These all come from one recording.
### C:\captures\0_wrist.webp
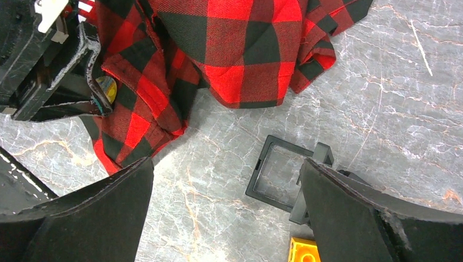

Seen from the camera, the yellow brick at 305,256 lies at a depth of 25.2 centimetres.
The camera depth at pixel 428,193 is 27.4 centimetres.
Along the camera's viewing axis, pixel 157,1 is 18.7 centimetres out.
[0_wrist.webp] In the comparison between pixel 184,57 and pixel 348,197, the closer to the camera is pixel 348,197.
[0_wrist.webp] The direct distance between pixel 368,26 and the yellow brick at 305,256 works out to 26.7 centimetres.
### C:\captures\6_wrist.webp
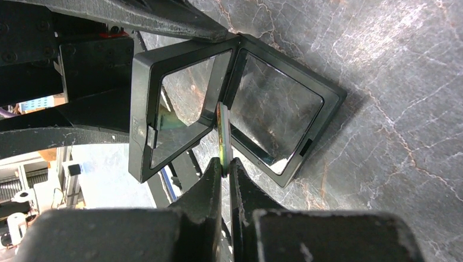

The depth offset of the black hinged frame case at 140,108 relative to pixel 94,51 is -6.0 centimetres.
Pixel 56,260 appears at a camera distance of 3.0 centimetres.
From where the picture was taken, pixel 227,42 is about 13.3 centimetres away.
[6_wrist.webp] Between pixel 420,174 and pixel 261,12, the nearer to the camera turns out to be pixel 420,174.
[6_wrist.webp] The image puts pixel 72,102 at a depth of 16.8 centimetres.
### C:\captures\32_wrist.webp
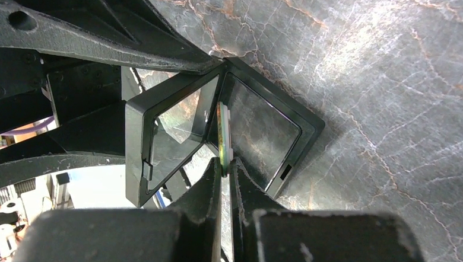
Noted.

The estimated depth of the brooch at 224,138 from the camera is 12.8 centimetres.
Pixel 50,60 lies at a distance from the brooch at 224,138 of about 11.4 centimetres.
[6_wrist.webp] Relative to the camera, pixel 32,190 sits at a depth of 80.5 centimetres.
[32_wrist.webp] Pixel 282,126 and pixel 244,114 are 3.0 centimetres apart.
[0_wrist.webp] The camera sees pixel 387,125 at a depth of 28.5 centimetres.
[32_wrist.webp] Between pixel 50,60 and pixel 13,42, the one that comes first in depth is pixel 13,42.
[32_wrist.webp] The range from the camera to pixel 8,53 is 12.7 centimetres.
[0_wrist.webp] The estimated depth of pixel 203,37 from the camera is 20.0 centimetres.
